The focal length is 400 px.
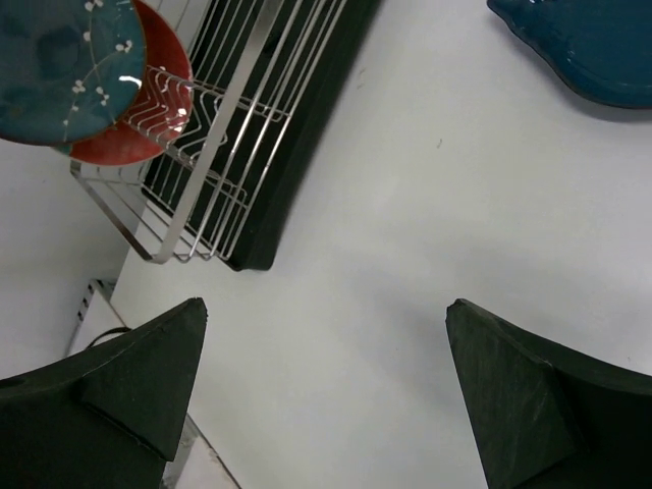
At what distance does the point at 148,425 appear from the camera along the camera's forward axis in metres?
0.101

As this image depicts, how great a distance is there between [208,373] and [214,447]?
89 mm

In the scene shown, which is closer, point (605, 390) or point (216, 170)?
point (605, 390)

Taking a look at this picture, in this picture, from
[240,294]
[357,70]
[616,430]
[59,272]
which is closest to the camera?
[616,430]

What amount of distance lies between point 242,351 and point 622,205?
0.404 metres

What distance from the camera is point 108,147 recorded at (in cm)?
53.5

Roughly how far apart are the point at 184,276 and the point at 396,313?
1.147 ft

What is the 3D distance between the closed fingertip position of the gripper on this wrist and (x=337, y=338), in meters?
0.263

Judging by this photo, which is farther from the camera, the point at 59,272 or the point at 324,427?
the point at 59,272

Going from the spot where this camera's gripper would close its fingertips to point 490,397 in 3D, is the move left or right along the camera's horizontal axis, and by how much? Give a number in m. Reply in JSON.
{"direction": "right", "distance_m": 0.046}

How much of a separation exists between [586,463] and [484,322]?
0.160 feet

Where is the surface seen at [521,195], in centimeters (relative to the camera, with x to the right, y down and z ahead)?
(15.0, -4.4, 31.9)

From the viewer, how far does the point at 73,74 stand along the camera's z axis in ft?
1.534

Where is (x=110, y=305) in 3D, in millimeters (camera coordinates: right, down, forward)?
(-394, 98, 703)

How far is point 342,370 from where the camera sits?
39.3 centimetres

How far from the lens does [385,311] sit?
0.375 m

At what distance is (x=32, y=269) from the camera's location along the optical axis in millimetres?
703

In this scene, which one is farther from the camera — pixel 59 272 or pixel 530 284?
pixel 59 272

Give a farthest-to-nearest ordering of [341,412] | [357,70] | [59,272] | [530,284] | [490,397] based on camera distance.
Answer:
1. [59,272]
2. [357,70]
3. [341,412]
4. [530,284]
5. [490,397]

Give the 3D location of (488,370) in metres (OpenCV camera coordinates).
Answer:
(0.043, 0.034, 0.112)

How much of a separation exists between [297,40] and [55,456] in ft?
1.460

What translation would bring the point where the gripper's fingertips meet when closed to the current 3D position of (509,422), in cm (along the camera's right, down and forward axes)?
(4.7, 2.2, -5.0)

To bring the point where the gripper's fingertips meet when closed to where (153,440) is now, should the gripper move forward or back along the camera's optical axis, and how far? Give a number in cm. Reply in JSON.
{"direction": "back", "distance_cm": 4.5}

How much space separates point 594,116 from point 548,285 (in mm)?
131

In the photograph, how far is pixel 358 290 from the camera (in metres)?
0.398

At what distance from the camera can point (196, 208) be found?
0.506 m

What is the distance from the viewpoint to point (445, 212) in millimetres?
356
